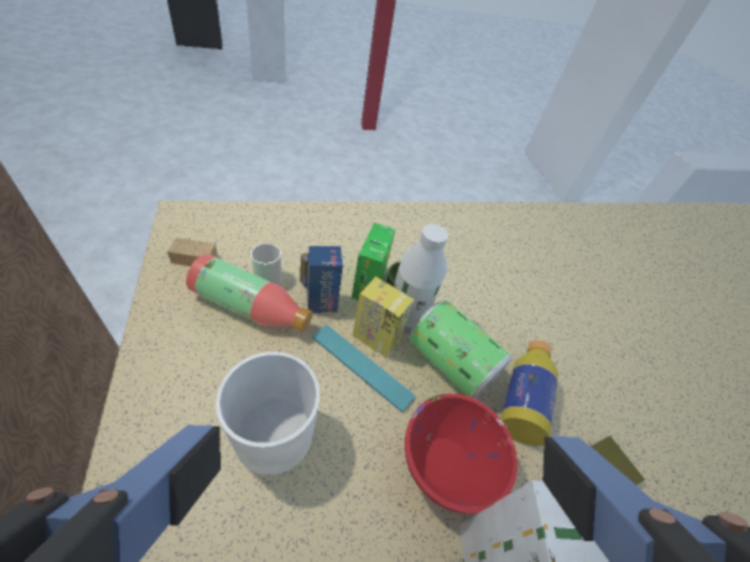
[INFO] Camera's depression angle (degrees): 48 degrees
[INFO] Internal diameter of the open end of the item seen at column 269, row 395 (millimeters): 85 mm
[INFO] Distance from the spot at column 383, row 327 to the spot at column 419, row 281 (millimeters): 71 mm
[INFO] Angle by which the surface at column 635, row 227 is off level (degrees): 0 degrees
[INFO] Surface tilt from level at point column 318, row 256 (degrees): 0 degrees
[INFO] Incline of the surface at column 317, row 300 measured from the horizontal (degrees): 90 degrees
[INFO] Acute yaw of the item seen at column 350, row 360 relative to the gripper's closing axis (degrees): 37 degrees
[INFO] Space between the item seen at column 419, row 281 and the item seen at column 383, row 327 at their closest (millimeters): 13 mm
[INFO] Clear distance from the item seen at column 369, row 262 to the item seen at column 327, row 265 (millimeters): 22 mm
